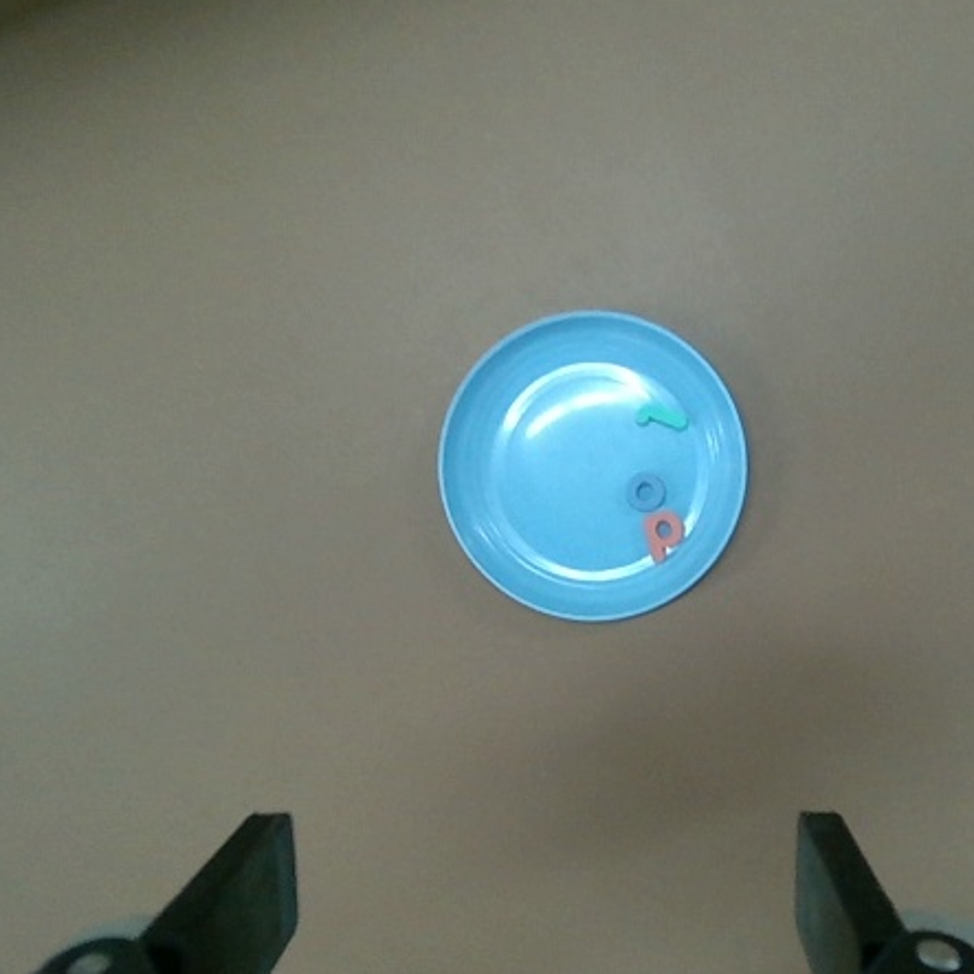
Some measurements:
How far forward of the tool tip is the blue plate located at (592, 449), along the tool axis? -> Approx. 406 millimetres.
